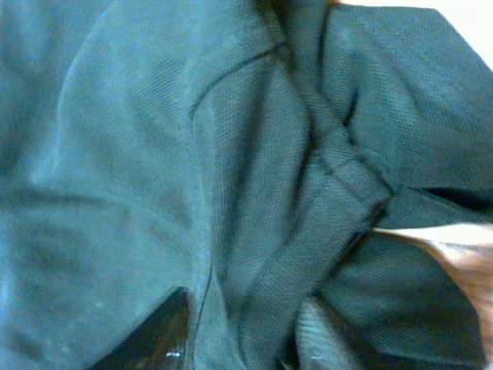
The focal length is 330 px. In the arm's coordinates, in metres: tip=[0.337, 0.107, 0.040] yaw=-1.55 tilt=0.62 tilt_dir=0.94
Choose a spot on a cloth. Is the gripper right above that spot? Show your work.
Cloth: at (90, 127)
Spot straight below the gripper: (271, 285)
Gap right in the image ≈ -0.096 m
Gap up in the image ≈ 0.056 m
Image right, in the arm's axes = (cos(yaw), sin(yaw)) = (cos(-1.55), sin(-1.55)) = (0.021, -1.000)
Image up, in the arm's axes = (-sin(yaw), cos(yaw)) = (1.000, 0.021)
Move = gap right × image right + gap up × image up = -0.096 × (0.021, -1.000) + 0.056 × (1.000, 0.021) = (0.054, 0.097) m
New position = tip + move = (0.337, 0.107) + (0.054, 0.097) = (0.391, 0.204) m
Length of the move = √(0.054² + 0.097²) = 0.111 m
Lined up (within 0.02 m)? 0.111 ≥ 0.02, so no
